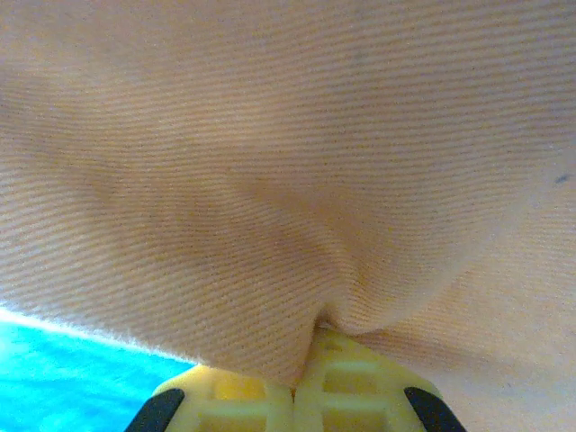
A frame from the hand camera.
How far from the camera would you say the surface at (90,76) is in cm? Reply in plain English.
Answer:
Roughly 7.4 cm.
What distance separates the surface at (284,335) from the camera in cm? Reply in plain English.
Answer:
Around 6.9 cm.
How far away does the surface at (332,148) sit from the point where this was shot in cm? Reply in plain English.
Answer:
That's 7.1 cm.
Measure the straight-line distance from the surface at (176,92) to the surface at (283,185). In cm, please. Reply in plain English.
Answer:
Best guess: 3.0 cm.
What's the camera depth reading for the surface at (424,144) in cm? Reply in plain English.
Answer:
Its depth is about 6.8 cm.
Can you tell how far the surface at (176,92) is from the camera in cm? Reply in plain English.
Answer:
Approximately 7.4 cm.
Less than 16 cm between the lens and the surface at (274,184)? Answer yes or no.
Answer:
yes
